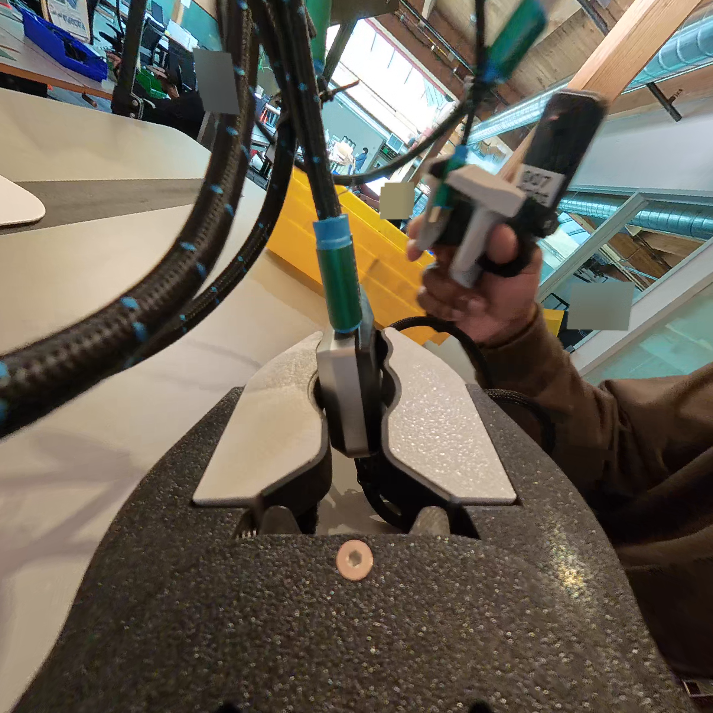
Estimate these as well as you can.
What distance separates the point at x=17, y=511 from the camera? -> 4.2 inches.
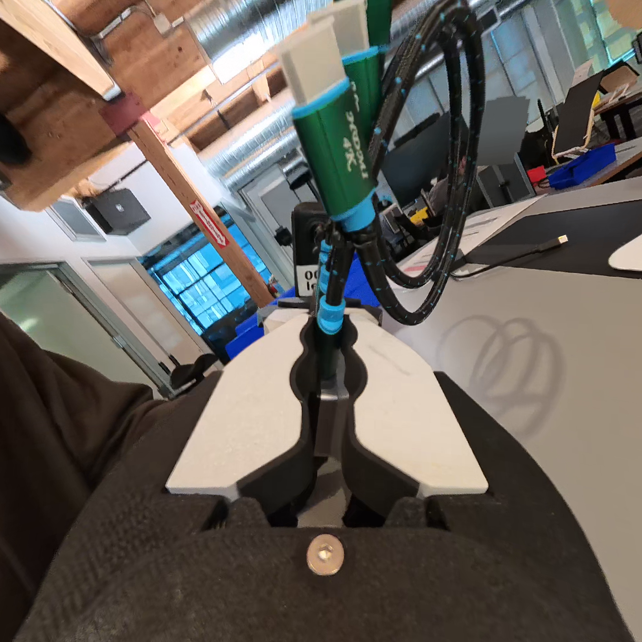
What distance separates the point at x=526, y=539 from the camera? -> 2.0 inches.
